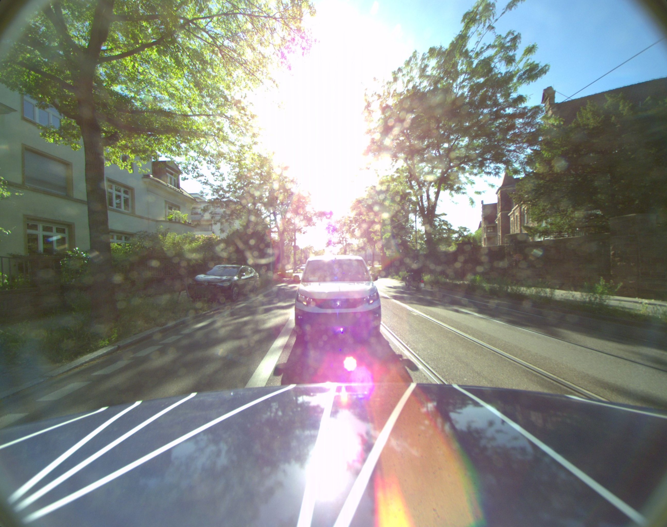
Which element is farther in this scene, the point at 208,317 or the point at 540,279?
the point at 540,279

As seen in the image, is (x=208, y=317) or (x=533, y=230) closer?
(x=208, y=317)

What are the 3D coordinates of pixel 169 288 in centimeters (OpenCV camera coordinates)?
(-875, 120, 1245)

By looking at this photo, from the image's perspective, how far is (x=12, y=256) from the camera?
393 inches

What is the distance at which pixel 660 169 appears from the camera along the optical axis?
34.4ft

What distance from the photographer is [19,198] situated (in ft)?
33.6

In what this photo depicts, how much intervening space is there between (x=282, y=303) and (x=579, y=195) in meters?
16.2

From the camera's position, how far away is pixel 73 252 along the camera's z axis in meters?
11.8

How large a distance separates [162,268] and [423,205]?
15512 millimetres

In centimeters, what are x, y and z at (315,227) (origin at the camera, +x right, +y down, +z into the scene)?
(-328, -649, 3889)

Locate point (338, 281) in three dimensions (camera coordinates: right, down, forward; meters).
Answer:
(0.10, 0.44, 6.57)

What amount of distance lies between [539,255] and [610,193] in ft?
15.1

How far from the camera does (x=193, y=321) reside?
7229 mm

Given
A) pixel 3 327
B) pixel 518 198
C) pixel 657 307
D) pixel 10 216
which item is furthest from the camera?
pixel 518 198

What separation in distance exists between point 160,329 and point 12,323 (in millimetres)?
4041

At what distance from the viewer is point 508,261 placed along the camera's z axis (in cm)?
1306

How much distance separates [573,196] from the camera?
1257cm

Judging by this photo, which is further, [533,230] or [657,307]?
[533,230]

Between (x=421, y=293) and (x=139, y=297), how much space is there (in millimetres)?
13495

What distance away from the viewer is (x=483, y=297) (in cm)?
999

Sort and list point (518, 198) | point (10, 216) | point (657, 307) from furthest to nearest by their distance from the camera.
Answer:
1. point (518, 198)
2. point (10, 216)
3. point (657, 307)

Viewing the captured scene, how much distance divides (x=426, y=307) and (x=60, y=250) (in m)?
18.0

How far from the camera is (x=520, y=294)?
8.33 metres
